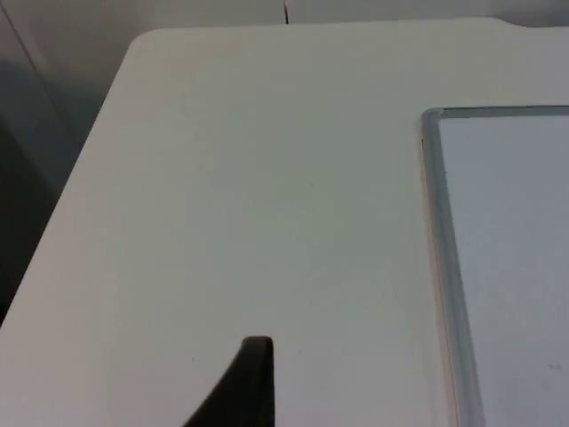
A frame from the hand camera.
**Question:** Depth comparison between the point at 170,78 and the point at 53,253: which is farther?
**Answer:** The point at 170,78.

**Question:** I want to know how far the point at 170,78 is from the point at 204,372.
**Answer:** Approx. 39.8 centimetres.

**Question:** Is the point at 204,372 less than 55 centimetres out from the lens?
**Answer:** Yep.

